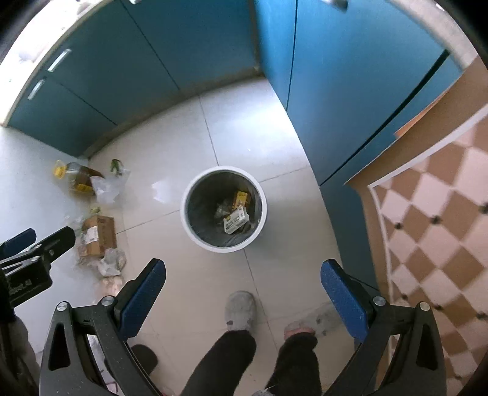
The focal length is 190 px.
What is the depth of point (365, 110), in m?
0.25
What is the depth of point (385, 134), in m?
0.22
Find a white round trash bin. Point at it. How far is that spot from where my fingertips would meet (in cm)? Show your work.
Where the fingertips would meet: at (246, 250), depth ≈ 12.9 cm
White round trash bin: at (216, 185), depth ≈ 60.8 cm
Forward = object depth - fingertip depth = 60.8 - 12.9 = 47.9 cm
Right of the fingertips ≈ -9.3 cm
Down from the fingertips ≈ -8.1 cm
Distance = √(forward² + right² + down²) = √(47.9² + (-9.3)² + (-8.1)²) = 49.5 cm
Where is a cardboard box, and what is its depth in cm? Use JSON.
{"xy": [99, 228], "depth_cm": 67.8}
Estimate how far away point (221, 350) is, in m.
0.41
